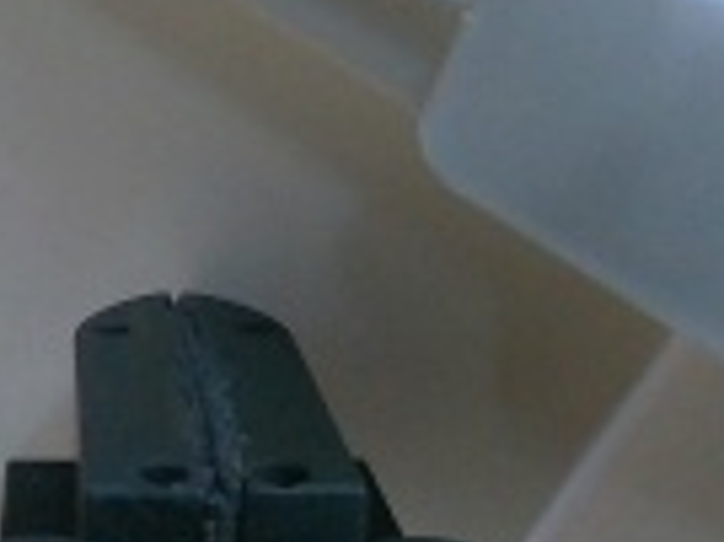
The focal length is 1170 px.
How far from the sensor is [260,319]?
0.325 ft

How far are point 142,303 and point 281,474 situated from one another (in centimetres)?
2.8

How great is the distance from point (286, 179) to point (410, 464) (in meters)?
0.025

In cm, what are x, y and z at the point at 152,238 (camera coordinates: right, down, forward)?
(-1.9, -0.3, 10.4)

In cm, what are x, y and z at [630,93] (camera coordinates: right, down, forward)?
(1.5, -1.0, 7.7)

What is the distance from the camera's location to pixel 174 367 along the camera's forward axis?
0.091 meters

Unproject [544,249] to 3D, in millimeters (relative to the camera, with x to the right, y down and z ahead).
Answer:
(12, -1, 87)

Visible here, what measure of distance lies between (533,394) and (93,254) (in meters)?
0.043

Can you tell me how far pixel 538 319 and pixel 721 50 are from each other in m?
0.023

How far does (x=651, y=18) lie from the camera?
0.075 m

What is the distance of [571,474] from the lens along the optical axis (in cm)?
9.2

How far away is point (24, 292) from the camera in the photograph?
122 mm

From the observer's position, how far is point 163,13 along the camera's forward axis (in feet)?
0.309

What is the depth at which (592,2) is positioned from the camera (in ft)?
0.250

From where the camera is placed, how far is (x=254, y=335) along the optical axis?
97mm

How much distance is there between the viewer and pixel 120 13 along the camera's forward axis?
96 millimetres

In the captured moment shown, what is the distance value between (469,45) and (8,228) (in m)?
0.058

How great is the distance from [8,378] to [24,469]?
0.046 m
